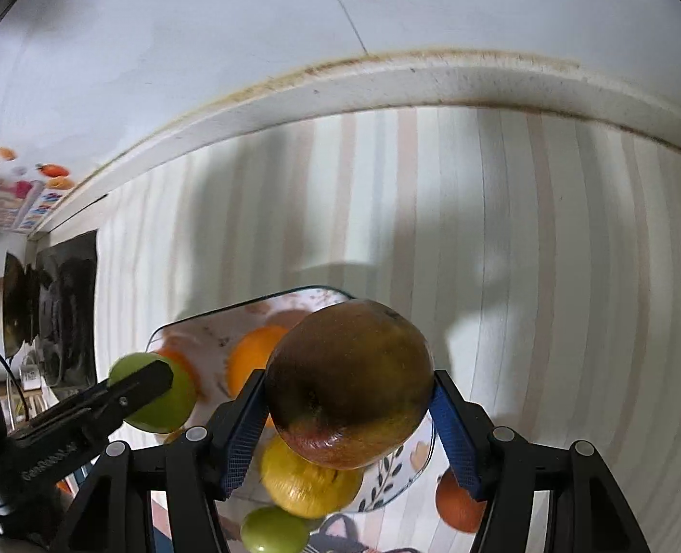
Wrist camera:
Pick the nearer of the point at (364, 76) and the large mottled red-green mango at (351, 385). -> large mottled red-green mango at (351, 385)
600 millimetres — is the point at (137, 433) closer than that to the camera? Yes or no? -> yes
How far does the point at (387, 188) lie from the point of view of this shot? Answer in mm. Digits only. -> 194
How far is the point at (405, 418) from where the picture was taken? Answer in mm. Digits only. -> 88
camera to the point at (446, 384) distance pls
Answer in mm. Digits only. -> 96
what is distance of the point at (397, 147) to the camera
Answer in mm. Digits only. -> 193
